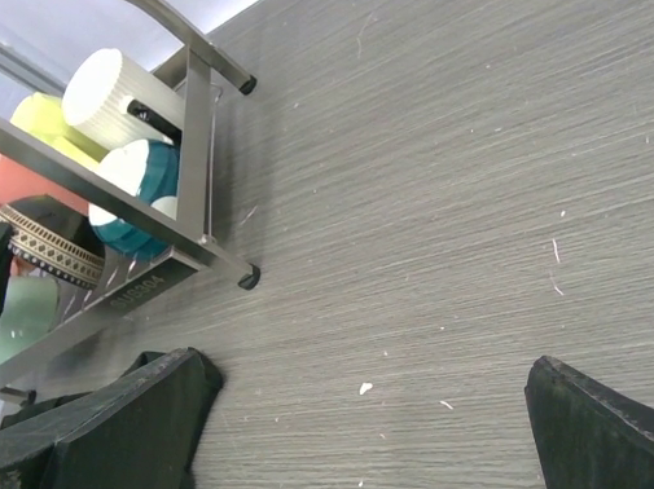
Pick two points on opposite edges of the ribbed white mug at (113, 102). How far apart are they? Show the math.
Real span ~ 11.0 cm
Edges: (75, 74), (167, 141)
Apparent span = sqrt((167 - 75)**2 + (141 - 74)**2) = 114 px
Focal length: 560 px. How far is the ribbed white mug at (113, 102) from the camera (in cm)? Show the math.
Depth = focal length * real span / apparent span = 560 * 11.0 / 114 = 54.0 cm
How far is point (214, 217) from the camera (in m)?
0.577
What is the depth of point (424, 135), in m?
0.439
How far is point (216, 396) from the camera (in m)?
0.471
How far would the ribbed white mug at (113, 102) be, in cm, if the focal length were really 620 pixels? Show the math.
Depth = focal length * real span / apparent span = 620 * 11.0 / 114 = 59.8 cm
